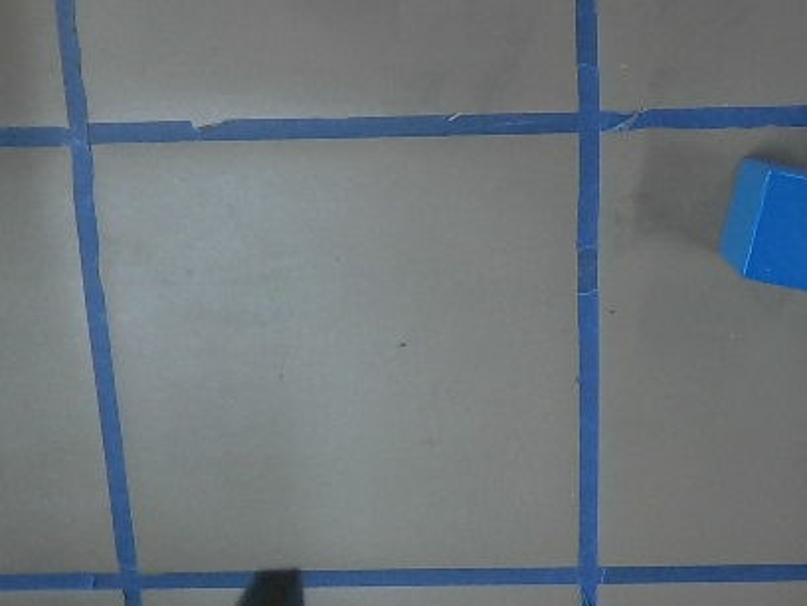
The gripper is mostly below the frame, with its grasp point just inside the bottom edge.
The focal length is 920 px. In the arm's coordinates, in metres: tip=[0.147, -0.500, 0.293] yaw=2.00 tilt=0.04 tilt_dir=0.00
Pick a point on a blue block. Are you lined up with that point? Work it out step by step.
Blue block: at (798, 224)
Where the gripper would land: (545, 285)
Error right in the picture: about 0.108 m
Error up in the picture: about 0.033 m
Picture right, in the arm's axes = (cos(yaw), sin(yaw)) = (cos(2.00), sin(2.00)) = (-0.416, 0.909)
Picture up, in the arm's axes = (-sin(yaw), cos(yaw)) = (-0.909, -0.416)
Move = error right * picture right + error up * picture up = 0.108 * (-0.416, 0.909) + 0.033 * (-0.909, -0.416) = (-0.075, 0.084) m
Goal = tip + move = (0.147, -0.500) + (-0.075, 0.084) = (0.072, -0.416) m
Length of the move = sqrt((-0.075)^2 + 0.084^2) = 0.113 m
Lined up (within 0.02 m)? 0.113 >= 0.02, so no
